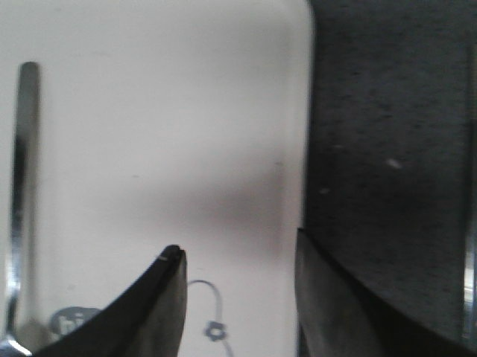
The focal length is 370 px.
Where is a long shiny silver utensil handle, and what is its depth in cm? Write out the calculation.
Location: (27, 104)
Edge pixels: (11, 335), (30, 62)
Apparent span = sqrt((30 - 11)^2 + (335 - 62)^2) = 274 px
Physical span ≈ 14.2 cm
Distance = focal length * physical span / apparent span = 370 * 14.2 / 274 = 19.2 cm
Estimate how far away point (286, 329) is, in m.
0.188
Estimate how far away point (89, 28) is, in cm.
19.0
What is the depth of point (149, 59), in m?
0.191
